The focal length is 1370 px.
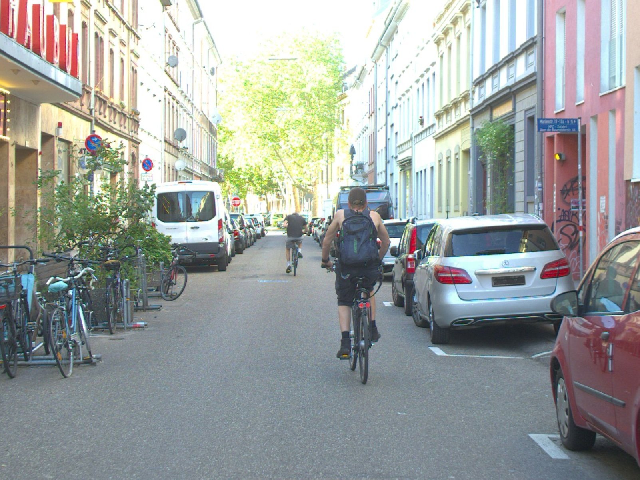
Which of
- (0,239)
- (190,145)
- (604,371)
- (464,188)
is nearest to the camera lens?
(604,371)

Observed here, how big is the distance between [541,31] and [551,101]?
3040 millimetres

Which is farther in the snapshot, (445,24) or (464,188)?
(445,24)

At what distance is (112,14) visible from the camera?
4378cm

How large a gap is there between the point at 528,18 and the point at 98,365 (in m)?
24.0

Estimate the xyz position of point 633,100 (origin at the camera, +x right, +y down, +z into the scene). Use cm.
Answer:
(533, -237, 2343)

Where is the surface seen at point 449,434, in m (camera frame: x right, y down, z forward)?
(0.92, 1.37, 9.75)

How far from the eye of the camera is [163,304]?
945 inches

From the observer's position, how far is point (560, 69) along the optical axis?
30.1 metres

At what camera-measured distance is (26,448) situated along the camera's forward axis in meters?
9.10

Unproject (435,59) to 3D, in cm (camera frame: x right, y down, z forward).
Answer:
(492, -763, 5849)

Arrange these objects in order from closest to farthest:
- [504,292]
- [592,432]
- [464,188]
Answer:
[592,432], [504,292], [464,188]

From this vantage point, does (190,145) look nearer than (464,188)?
No

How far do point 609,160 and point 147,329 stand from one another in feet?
35.1

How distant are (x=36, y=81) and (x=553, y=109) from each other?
11.2m

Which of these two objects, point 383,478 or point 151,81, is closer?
point 383,478

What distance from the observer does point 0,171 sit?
27.7 m

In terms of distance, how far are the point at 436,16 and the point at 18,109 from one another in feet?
107

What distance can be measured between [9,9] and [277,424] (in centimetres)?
2001

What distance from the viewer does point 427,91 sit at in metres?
61.7

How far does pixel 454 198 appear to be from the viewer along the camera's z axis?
50.9m

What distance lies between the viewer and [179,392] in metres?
11.9

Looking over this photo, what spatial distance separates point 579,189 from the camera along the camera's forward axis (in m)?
29.1
